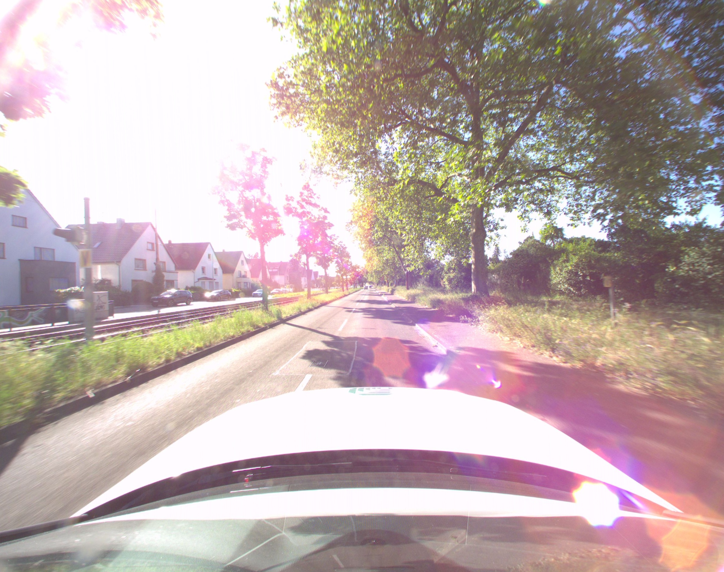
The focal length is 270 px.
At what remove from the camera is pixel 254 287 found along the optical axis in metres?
62.4

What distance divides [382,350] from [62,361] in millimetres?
5481

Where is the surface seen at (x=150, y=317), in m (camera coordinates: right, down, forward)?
(-12.33, 1.84, 15.43)

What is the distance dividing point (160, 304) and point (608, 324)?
33.6 m

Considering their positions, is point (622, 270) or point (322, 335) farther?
point (622, 270)

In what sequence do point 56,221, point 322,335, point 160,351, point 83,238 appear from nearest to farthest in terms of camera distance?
point 160,351, point 322,335, point 56,221, point 83,238

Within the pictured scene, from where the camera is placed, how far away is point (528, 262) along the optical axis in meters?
18.4

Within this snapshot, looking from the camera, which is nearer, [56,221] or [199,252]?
[56,221]

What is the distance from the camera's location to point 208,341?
22.5ft

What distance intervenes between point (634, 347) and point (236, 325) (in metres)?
9.79

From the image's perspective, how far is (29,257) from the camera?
24.2 meters

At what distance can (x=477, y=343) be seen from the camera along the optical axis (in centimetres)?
624

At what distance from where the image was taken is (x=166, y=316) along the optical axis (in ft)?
54.4

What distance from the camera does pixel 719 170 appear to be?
4407mm

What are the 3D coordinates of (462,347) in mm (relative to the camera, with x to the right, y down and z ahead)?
(2122, 1385, 5992)

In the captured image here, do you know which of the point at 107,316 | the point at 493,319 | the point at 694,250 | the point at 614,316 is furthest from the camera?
the point at 107,316

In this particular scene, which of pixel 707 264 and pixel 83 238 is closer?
pixel 707 264

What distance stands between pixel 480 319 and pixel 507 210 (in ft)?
13.6

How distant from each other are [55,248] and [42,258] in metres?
1.44

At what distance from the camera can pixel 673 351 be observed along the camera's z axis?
356 centimetres

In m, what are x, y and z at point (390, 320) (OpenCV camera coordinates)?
(1.01, 1.52, 11.53)

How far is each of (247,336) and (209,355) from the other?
86.6 inches

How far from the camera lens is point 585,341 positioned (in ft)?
16.7
